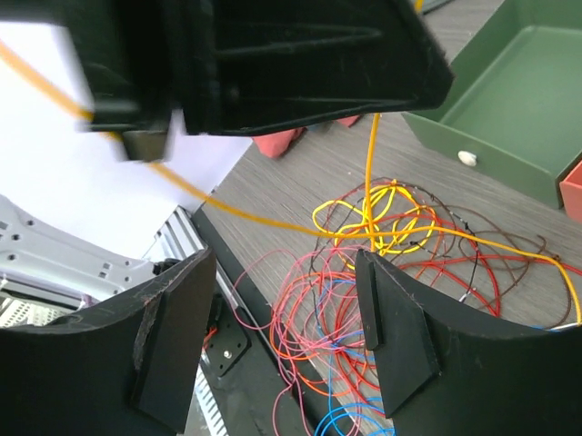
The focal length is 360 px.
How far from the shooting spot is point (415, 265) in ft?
1.277

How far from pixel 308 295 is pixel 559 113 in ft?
1.138

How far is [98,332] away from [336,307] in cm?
38.8

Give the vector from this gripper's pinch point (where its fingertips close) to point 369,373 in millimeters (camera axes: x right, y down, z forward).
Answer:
(84, 145, 221)

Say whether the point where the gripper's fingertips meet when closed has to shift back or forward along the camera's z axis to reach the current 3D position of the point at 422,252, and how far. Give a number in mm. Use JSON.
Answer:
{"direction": "forward", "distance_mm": 245}

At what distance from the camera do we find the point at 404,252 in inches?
16.00

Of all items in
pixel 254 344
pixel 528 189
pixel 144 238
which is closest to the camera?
pixel 528 189

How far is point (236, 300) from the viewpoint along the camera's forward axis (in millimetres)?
544

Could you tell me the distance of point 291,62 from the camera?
0.098 meters

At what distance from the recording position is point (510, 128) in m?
0.395

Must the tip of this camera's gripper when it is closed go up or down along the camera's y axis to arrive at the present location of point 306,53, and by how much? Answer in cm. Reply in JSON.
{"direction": "up", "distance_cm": 6.3}

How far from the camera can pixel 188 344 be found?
11.4 cm

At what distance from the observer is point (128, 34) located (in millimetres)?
69

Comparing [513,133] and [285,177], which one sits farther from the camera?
[285,177]

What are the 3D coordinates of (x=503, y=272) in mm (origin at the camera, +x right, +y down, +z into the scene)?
(200, 53, 336)

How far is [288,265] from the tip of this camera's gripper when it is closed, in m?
0.364

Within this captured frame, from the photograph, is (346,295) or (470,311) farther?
(346,295)

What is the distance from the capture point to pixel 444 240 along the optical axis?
0.384 metres

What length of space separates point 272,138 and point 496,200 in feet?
1.187

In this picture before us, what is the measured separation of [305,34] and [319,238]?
0.414 metres

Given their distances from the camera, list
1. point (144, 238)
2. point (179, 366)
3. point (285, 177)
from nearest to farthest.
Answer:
1. point (179, 366)
2. point (285, 177)
3. point (144, 238)

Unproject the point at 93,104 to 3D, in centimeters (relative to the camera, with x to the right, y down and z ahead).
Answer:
(-4.2, -2.4, 7.4)

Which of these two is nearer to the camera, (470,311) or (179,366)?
(470,311)

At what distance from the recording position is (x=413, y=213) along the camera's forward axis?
0.423m

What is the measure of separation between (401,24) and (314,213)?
1.400ft

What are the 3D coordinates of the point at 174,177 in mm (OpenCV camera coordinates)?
(-248, -84, 746)

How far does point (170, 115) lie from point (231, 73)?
0.021 metres
